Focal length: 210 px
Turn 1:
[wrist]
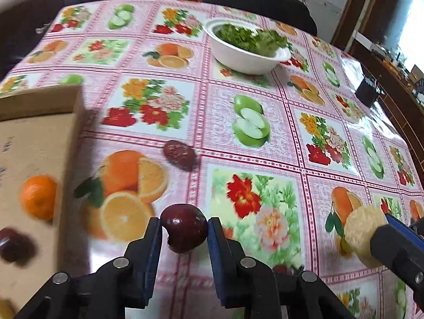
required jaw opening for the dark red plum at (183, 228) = 24 mm
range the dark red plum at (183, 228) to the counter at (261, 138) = 156 mm
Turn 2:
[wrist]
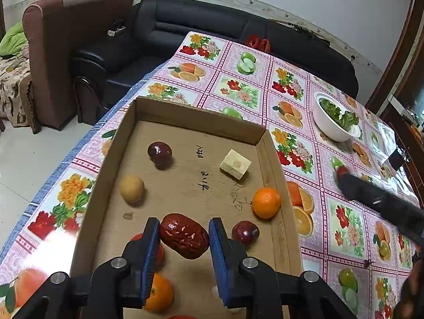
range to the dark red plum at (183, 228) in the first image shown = 115 mm
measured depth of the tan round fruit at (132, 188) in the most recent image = 202 mm
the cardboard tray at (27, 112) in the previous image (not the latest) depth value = 194 mm
